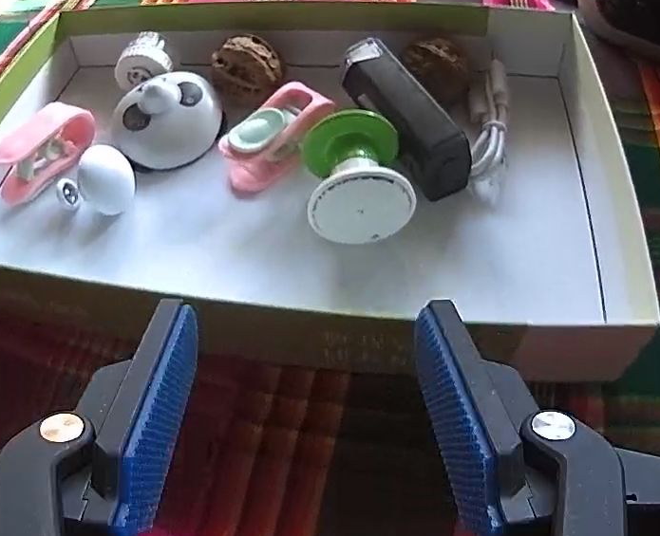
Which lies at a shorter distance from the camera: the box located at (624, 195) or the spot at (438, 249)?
The box located at (624, 195)

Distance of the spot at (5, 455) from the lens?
7.2 centimeters

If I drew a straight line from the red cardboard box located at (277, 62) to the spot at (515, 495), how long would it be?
I can't spot any red cardboard box.

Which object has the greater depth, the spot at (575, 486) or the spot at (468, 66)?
The spot at (468, 66)

